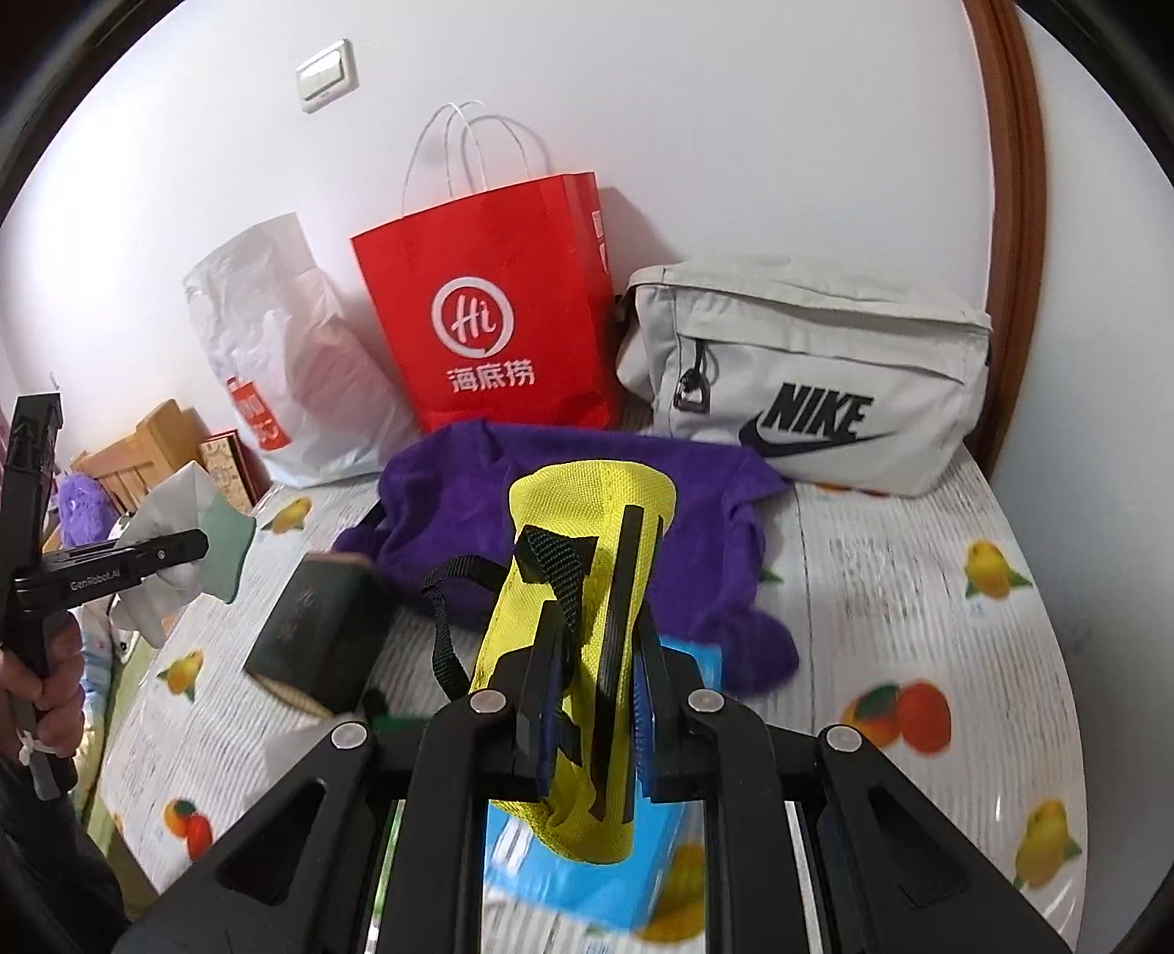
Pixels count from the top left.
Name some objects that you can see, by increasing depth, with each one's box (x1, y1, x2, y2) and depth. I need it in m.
- black box: [244, 553, 396, 716]; 0.250 m
- white Nike bag: [619, 258, 991, 495]; 0.321 m
- red paper bag: [352, 172, 621, 432]; 0.387 m
- white plastic bag: [183, 214, 418, 487]; 0.410 m
- purple cloth: [335, 420, 798, 693]; 0.442 m

